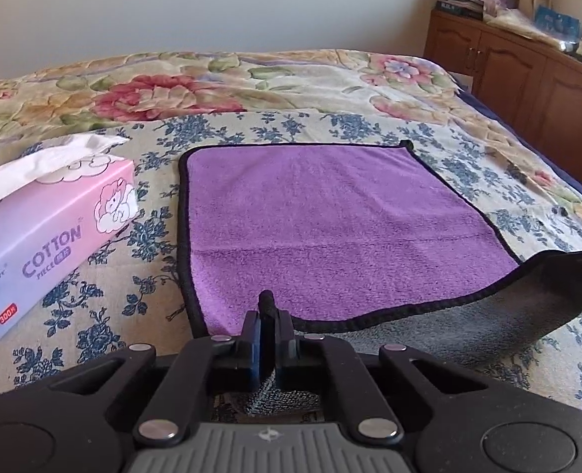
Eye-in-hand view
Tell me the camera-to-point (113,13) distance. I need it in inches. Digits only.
48.2
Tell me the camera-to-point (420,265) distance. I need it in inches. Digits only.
11.0
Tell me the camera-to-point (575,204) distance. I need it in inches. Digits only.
20.0
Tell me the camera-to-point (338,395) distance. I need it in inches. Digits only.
2.8
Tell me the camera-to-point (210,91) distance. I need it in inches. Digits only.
24.9
